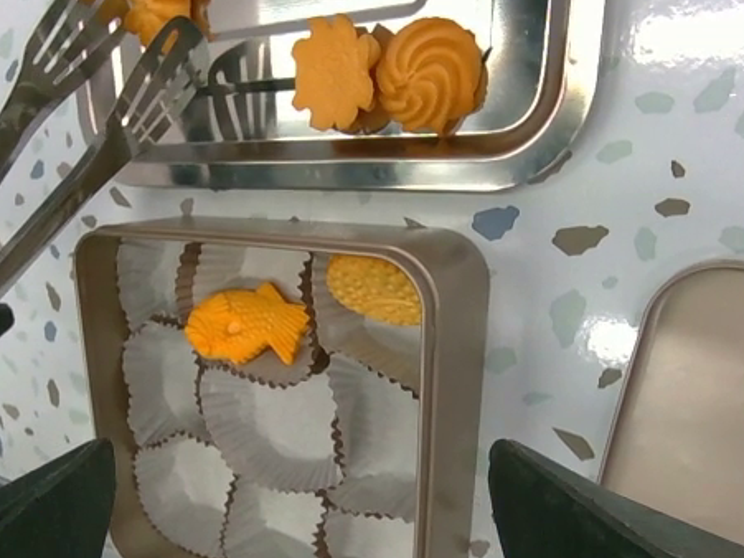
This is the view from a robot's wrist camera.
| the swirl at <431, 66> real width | 38 millimetres |
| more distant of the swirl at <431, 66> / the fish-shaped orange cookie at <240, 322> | the fish-shaped orange cookie |
